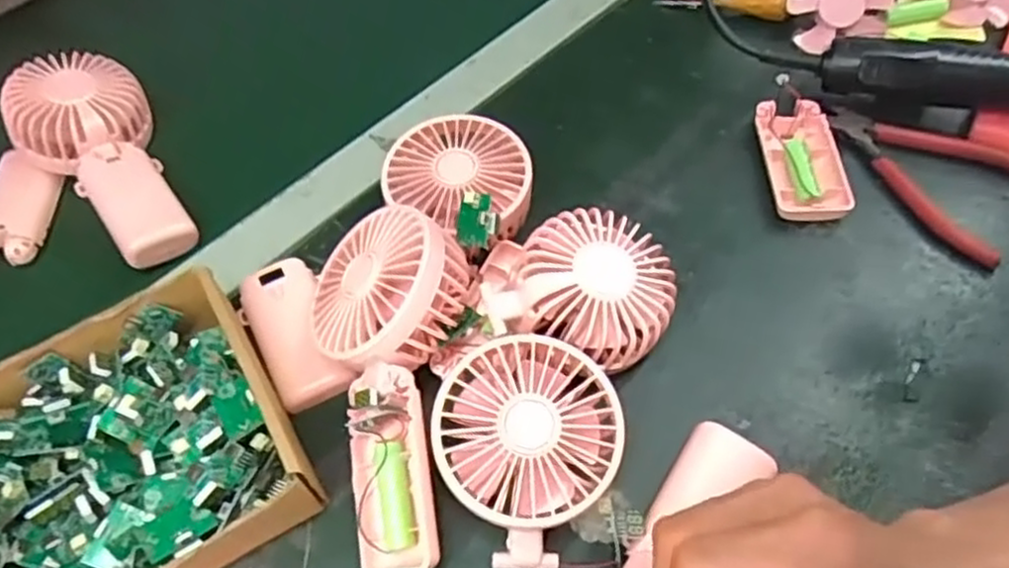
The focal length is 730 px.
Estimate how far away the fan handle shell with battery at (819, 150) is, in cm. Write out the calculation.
Edge pixels: (796, 100), (828, 221)
Real size ~ 8.0 cm
Apparent size = sqrt((828 - 796)**2 + (221 - 100)**2) = 125 px
Distance from the camera = focal length * real size / apparent size = 730 * 8.0 / 125 = 46.7 cm
